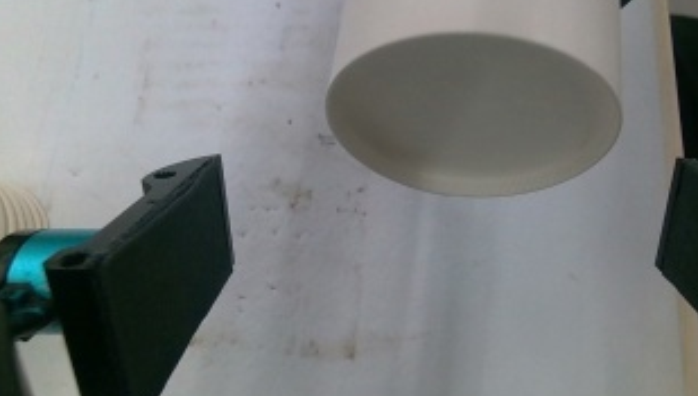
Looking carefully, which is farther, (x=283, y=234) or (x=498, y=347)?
(x=283, y=234)

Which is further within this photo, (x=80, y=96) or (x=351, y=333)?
(x=80, y=96)

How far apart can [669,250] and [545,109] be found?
0.134ft

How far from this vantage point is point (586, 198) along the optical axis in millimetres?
215

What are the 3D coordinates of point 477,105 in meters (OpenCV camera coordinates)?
(0.024, -0.017, 0.087)

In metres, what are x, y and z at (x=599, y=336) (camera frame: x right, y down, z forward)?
(0.106, 0.058, 0.200)

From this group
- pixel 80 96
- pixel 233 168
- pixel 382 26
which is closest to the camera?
pixel 382 26

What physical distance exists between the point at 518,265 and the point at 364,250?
0.225 ft

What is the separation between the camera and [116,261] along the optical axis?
0.224ft

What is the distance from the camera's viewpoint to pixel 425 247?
0.219 m

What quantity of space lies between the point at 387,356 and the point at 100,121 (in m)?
0.183

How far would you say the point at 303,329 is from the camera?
0.217 meters

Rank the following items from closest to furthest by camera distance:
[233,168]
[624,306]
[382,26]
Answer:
[382,26] < [624,306] < [233,168]

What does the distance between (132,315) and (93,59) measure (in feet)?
0.785

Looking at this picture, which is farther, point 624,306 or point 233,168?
point 233,168

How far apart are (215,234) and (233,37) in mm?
191

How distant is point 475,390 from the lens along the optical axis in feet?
0.659

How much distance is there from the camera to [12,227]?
8.79 inches

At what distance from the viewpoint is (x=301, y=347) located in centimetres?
21.5

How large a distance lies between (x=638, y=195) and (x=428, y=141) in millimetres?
162

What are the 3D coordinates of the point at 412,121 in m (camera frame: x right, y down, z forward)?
(0.013, -0.015, 0.095)

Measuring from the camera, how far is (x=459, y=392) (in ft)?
0.661

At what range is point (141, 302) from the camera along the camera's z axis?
0.074m
